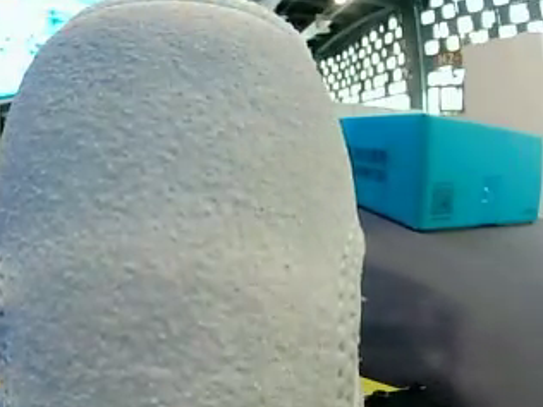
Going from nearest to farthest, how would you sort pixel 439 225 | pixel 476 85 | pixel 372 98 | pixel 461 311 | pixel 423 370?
pixel 423 370 → pixel 461 311 → pixel 439 225 → pixel 476 85 → pixel 372 98

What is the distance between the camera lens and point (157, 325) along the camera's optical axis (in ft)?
0.142

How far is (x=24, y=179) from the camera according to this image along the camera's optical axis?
0.046 m

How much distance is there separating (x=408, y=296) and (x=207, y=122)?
9.30 inches

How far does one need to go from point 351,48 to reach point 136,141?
7.481 meters

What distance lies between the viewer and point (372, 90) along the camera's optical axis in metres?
6.374

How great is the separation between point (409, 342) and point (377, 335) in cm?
2.0

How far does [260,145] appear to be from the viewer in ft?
0.179

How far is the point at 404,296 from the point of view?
24.8 centimetres

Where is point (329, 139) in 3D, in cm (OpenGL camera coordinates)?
(1.0, 1.1, -6.3)

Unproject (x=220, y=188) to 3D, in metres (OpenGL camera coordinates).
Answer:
(-0.007, 0.002, -0.051)

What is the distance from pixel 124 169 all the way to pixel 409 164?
437 mm

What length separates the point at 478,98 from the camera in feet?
14.566

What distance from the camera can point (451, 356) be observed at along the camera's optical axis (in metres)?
0.169

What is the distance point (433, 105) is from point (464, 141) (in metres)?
5.683

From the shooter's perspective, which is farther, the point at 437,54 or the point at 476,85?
the point at 437,54

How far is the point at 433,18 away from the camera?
4.935m

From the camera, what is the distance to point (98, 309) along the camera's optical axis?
4.3 centimetres

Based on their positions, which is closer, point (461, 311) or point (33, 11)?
point (461, 311)

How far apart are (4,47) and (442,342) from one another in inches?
82.92

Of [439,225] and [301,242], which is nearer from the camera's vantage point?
[301,242]

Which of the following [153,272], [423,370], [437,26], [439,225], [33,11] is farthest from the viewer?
[437,26]

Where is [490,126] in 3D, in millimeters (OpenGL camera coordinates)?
(311, 111, -432)
